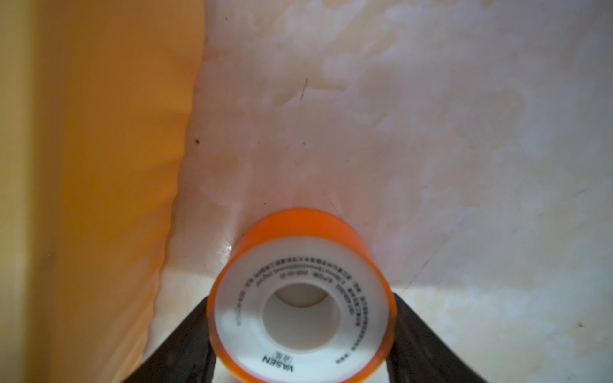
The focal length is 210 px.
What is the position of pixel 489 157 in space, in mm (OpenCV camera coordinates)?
(80, -11, 91)

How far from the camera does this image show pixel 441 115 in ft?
0.286

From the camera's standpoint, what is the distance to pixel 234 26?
0.081 meters

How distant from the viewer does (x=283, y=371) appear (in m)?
0.093

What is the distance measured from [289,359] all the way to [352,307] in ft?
0.117

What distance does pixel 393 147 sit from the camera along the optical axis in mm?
91

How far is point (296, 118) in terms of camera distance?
88mm

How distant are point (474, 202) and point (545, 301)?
0.217ft

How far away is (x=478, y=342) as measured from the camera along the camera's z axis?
4.50 inches

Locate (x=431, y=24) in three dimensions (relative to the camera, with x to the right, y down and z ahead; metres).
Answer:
(0.049, -0.056, 0.080)

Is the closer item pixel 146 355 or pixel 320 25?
pixel 320 25

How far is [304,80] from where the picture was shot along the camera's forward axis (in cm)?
8.5

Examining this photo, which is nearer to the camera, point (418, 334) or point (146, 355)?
point (418, 334)

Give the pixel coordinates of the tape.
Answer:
(300, 314)

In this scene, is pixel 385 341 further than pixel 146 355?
No

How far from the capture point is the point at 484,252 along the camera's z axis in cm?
10.1

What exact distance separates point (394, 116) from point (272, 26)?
0.058 meters

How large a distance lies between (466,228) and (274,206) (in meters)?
0.089
